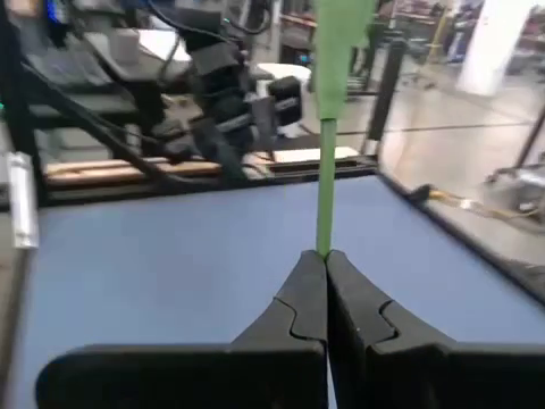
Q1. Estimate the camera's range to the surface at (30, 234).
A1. The camera is 58 cm from the surface at (30, 234).

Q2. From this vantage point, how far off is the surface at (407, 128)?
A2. Roughly 395 cm from the viewpoint.

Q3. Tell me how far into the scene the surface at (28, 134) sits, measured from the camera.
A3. Maybe 59 cm.

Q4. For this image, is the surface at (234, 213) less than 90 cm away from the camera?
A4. yes

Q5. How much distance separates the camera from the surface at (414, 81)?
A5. That's 481 cm.

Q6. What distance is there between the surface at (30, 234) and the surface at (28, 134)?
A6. Approximately 16 cm.

